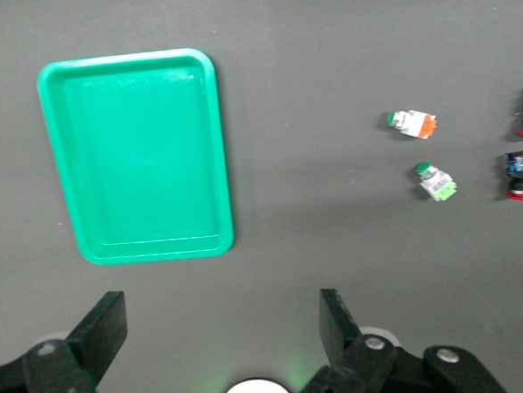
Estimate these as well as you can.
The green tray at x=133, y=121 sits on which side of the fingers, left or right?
left
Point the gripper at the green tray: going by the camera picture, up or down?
up
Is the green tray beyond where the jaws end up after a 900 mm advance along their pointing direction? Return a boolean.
False
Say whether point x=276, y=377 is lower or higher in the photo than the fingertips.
Lower
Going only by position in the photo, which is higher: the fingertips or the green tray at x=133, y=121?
The green tray at x=133, y=121
